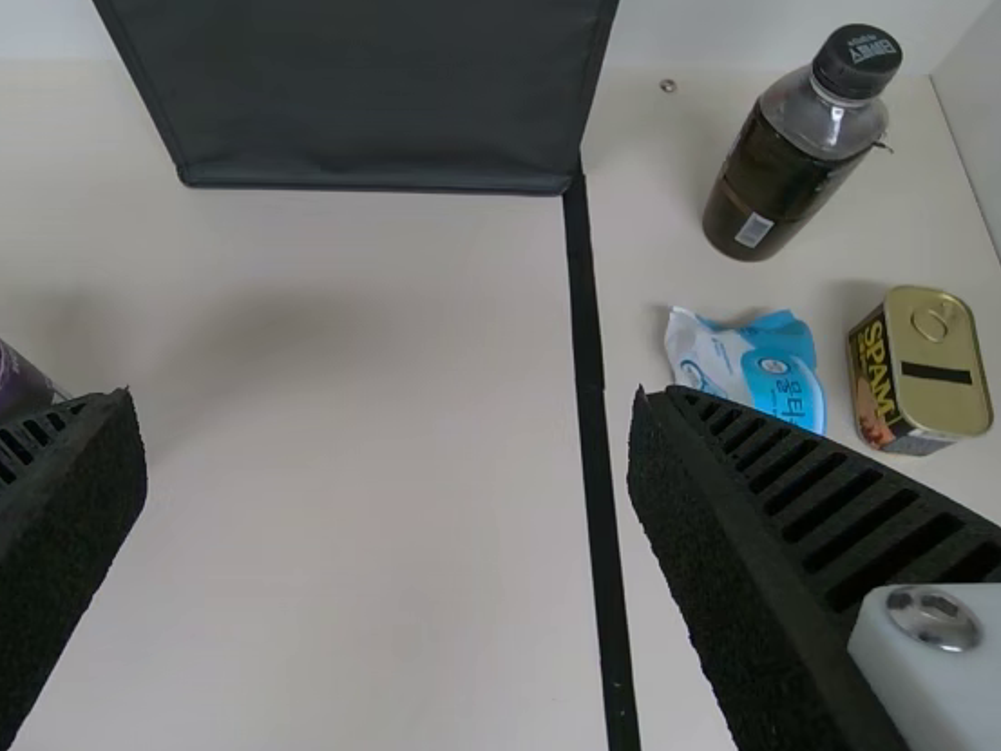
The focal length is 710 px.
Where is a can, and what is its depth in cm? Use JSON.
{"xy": [913, 353], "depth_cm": 43.4}
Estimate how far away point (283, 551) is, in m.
0.424
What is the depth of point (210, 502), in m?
0.435
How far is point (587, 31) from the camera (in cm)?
41.1
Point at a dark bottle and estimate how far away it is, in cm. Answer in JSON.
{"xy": [811, 127], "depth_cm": 40.3}
